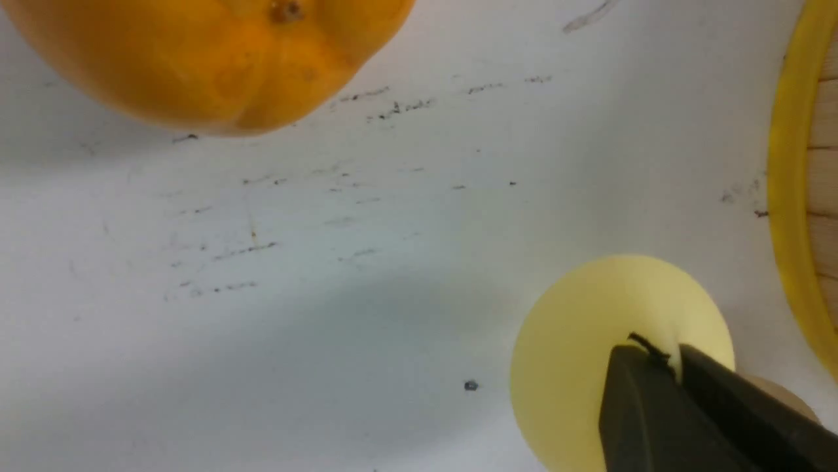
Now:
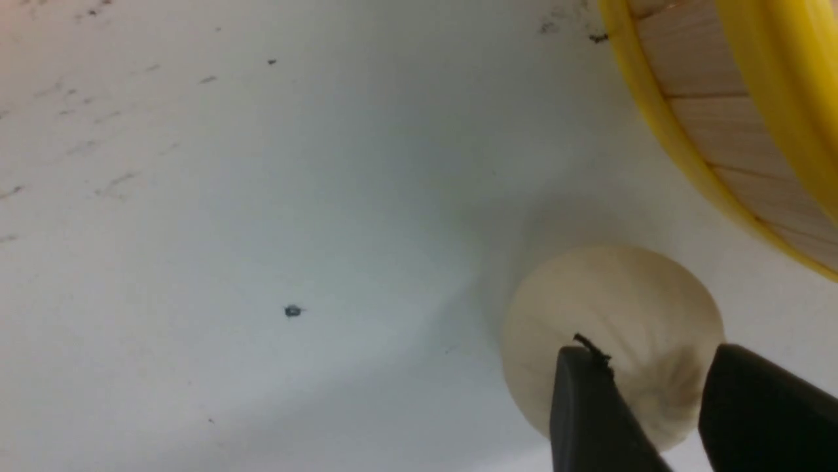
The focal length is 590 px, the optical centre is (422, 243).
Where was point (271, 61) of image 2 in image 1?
[511, 184]
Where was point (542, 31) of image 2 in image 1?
[721, 203]
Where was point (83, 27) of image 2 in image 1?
[369, 127]
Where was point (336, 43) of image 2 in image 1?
[565, 180]
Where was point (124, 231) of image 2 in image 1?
[353, 296]
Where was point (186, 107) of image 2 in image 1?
[435, 206]
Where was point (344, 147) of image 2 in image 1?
[551, 261]
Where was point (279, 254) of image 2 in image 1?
[476, 338]
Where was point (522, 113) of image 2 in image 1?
[693, 261]
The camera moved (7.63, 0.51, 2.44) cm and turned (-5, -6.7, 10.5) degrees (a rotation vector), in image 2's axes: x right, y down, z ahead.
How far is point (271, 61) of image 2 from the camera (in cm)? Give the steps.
Same point in image 1: (511, 184)
Lens distortion: small
Corrected for the turn = (511, 184) rotated by (5, 6.7, -10.5) degrees = (567, 107)
Shift in x = 567 - 271 = 296 px
Pixels from centre = 567 - 422 = 145 px
Depth = (focal length · move right - pixels from centre · move ahead) / shift = (590 · 7.63 - 145 · 2.44) / 296 = (4501.7 - 353.8) / 296 = 4147.9 / 296 = 14.0 cm
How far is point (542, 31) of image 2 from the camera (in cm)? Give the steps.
Same point in image 1: (721, 203)
Lens distortion: small
Corrected for the turn = (721, 203) rotated by (5, 6.7, -10.5) degrees = (800, 81)
Shift in x = 800 - 542 = 258 px
Pixels from centre = 800 - 422 = 378 px
Depth = (focal length · move right - pixels from centre · move ahead) / shift = (590 · 7.63 - 378 · 2.44) / 258 = (4501.7 - 922.32) / 258 = 3579.38 / 258 = 13.9 cm
